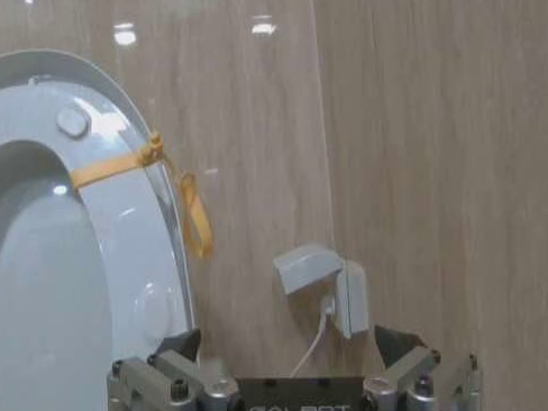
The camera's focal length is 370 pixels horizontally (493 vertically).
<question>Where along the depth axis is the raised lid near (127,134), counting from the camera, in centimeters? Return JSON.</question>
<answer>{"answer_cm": 43.0}</answer>
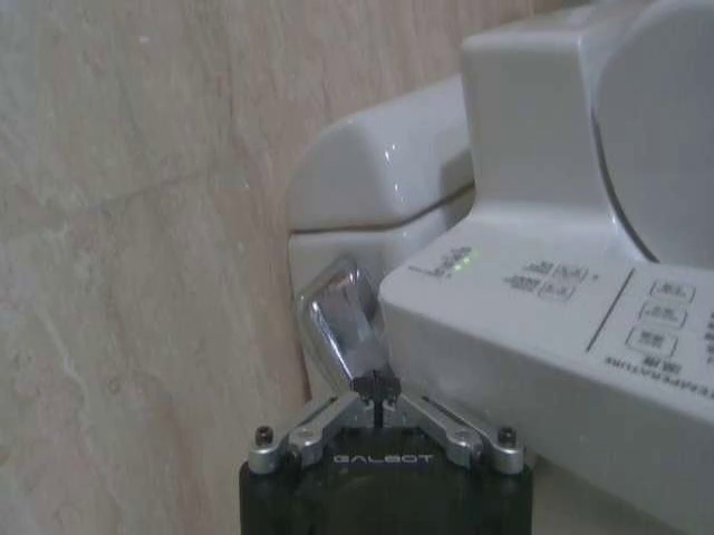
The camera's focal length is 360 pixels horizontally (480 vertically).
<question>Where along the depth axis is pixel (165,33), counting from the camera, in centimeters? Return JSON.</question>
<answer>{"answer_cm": 31.0}</answer>
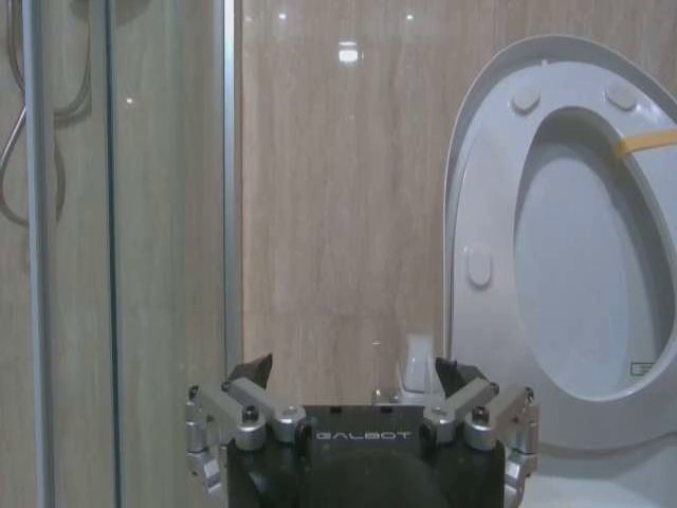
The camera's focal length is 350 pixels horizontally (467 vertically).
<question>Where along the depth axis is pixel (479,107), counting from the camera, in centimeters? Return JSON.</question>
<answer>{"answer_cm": 49.7}</answer>
